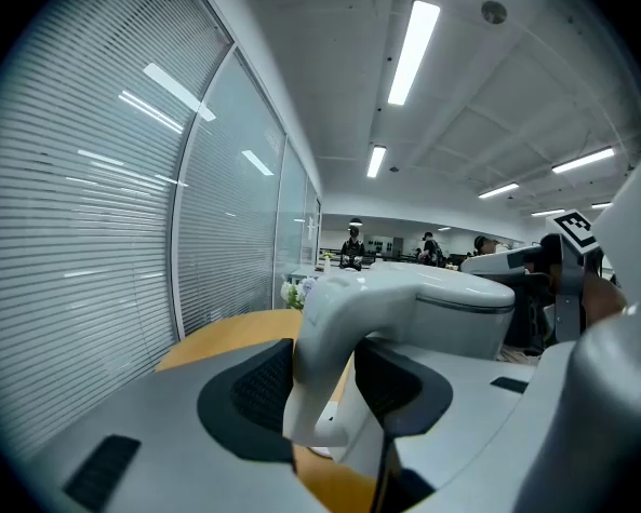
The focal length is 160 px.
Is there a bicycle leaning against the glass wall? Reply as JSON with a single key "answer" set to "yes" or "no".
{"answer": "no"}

Work out which of the spot at (x=203, y=226) and the spot at (x=336, y=340) is closer to the camera.
The spot at (x=336, y=340)

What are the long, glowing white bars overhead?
They are ceiling lights.

Depth to the spot at (x=246, y=215), please. Answer in m.
1.03 m

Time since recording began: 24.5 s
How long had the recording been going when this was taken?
24.5 seconds

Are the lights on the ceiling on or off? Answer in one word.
On

Estimate depth: the spot at (x=356, y=152). Answer in m.
3.10 m

